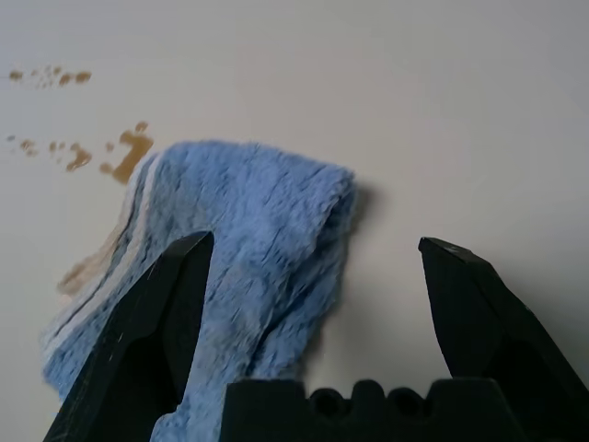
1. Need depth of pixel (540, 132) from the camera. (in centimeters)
Around 18 cm.
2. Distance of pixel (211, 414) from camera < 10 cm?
No.
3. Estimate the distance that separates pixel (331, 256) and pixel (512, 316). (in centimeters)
Around 10 cm.
